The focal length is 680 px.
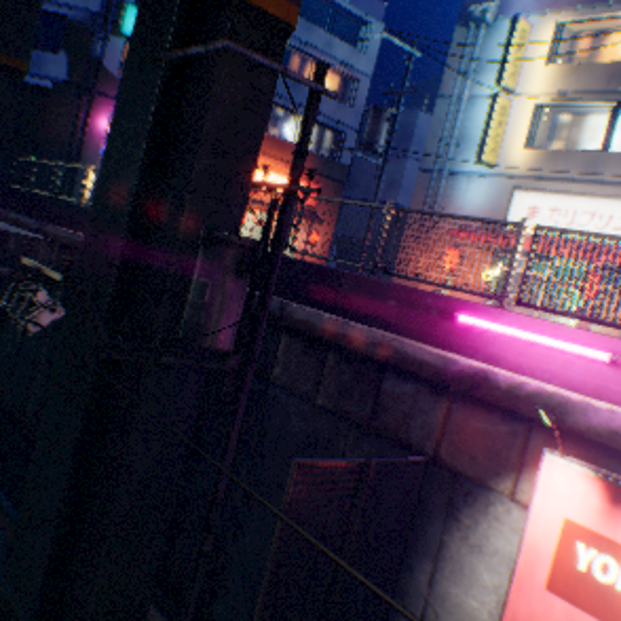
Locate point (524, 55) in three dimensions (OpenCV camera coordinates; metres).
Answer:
(7.76, -9.36, 24.86)

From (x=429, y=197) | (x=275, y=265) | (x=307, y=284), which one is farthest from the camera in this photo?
(x=429, y=197)

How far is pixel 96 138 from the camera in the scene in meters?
27.7

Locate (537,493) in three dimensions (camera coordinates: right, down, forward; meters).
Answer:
(2.44, 1.96, 7.60)

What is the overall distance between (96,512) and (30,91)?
21631mm

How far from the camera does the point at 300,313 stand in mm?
11358

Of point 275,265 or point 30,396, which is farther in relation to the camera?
point 30,396

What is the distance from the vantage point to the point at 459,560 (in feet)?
29.3

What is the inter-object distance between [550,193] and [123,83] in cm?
1666

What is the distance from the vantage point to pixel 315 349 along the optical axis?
36.9 ft

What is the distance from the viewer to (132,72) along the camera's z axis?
11.6m

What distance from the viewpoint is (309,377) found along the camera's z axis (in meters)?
11.3

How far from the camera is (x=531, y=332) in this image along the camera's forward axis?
8954 mm

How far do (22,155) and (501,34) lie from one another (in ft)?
64.5

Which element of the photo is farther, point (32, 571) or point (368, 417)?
point (32, 571)

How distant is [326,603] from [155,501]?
13.8ft

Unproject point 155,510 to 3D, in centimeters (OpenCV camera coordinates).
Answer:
(-270, 341, 1164)

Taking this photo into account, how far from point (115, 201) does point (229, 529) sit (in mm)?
6171

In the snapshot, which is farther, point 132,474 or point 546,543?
point 132,474

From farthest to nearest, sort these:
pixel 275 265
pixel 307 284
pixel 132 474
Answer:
pixel 307 284 > pixel 132 474 > pixel 275 265

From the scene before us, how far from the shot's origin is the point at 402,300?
10.5 m

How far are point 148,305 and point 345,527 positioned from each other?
15.7ft

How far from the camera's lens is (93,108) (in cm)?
2742
